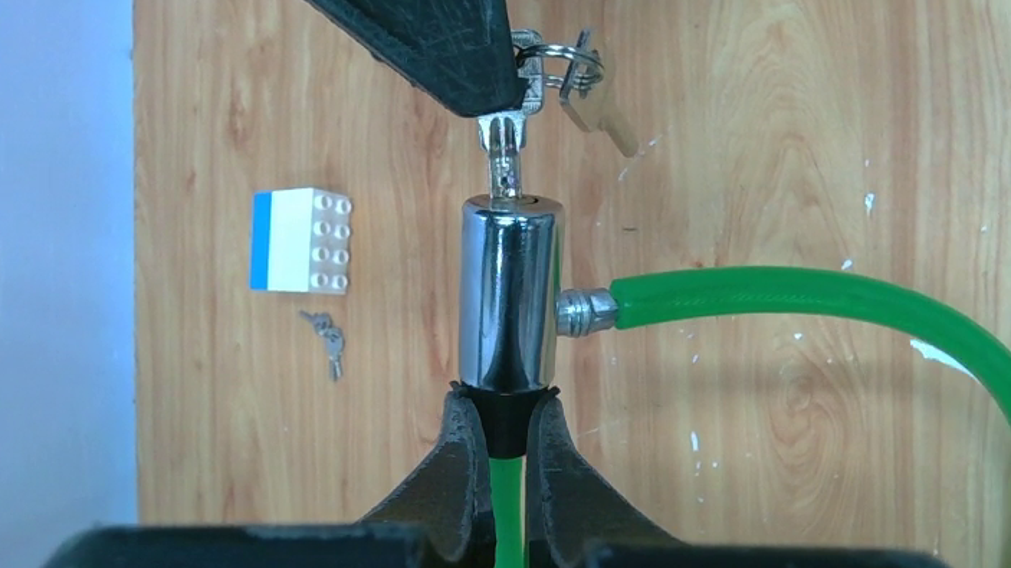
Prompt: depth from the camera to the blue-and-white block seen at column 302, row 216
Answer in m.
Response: 0.383

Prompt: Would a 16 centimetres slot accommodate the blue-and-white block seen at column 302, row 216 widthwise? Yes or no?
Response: Yes.

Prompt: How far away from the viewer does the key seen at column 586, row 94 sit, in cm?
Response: 13.6

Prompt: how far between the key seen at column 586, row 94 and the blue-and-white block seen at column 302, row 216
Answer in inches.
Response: 11.4

